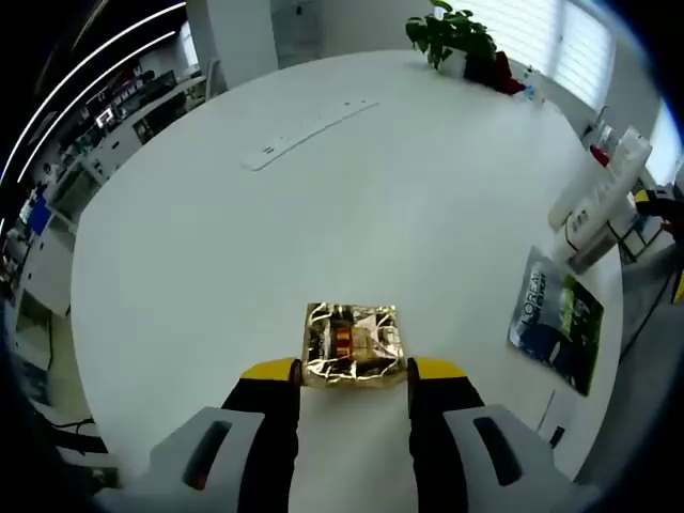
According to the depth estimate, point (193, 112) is 49.7 centimetres from the camera.
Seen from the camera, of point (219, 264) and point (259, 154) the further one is point (259, 154).
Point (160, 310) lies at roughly 17.2 centimetres from the camera.
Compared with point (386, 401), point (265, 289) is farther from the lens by 4.9 centimetres.
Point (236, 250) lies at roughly 20.5 centimetres from the camera.
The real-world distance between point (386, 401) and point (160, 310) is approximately 23.0 centimetres.
